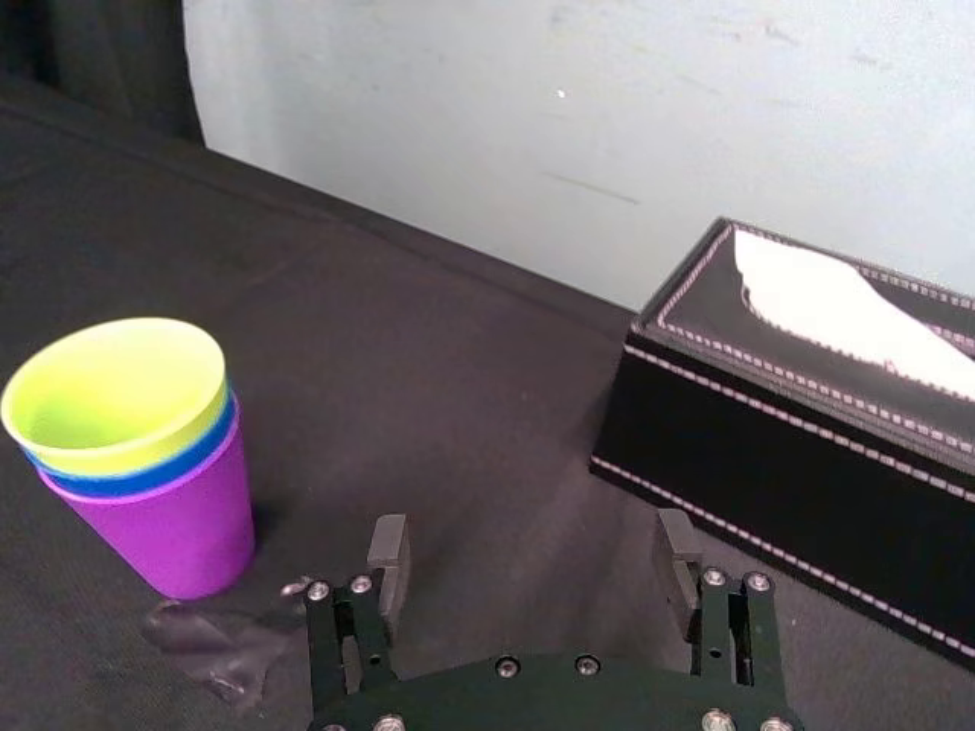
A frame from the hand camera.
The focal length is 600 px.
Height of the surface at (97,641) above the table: 0.0 cm
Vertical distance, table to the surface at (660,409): 6.1 cm
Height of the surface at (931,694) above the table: 0.0 cm
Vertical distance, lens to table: 24.3 cm
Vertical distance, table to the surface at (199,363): 9.6 cm
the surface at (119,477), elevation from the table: 9.2 cm
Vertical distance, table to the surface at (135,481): 8.9 cm
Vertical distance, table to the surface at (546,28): 9.9 cm
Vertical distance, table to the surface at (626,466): 1.7 cm
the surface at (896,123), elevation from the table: 9.1 cm
